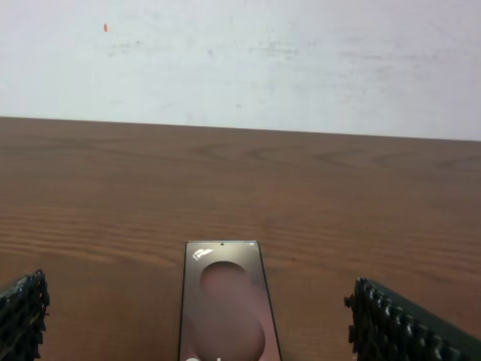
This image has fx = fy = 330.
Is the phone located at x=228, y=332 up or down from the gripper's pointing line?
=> Down.
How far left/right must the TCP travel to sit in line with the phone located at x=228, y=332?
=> 2 centimetres to the right.
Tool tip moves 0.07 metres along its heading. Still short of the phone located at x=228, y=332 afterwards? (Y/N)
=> Y.
